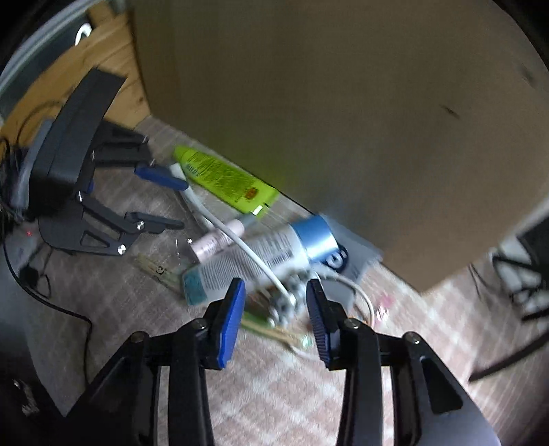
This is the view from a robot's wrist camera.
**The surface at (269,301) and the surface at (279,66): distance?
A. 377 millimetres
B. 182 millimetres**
B

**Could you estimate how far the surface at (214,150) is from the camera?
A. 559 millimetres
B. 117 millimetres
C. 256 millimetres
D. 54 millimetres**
C

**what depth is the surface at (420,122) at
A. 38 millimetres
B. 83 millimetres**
B

